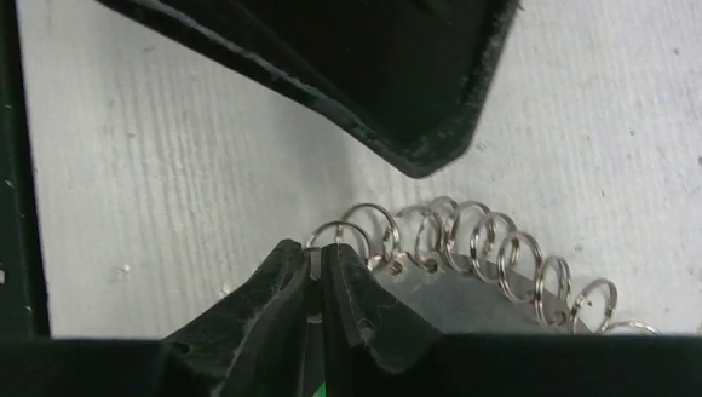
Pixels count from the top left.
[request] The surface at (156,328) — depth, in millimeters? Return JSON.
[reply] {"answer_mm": 165}
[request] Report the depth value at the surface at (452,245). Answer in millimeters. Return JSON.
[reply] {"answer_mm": 174}
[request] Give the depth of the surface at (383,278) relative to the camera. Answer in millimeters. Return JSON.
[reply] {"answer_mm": 170}
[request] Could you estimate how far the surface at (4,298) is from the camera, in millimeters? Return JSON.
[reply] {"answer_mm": 162}
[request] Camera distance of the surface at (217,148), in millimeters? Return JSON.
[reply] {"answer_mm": 170}
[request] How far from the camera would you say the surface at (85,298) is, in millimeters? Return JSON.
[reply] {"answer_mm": 164}
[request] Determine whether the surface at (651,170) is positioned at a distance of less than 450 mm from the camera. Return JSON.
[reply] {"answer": true}
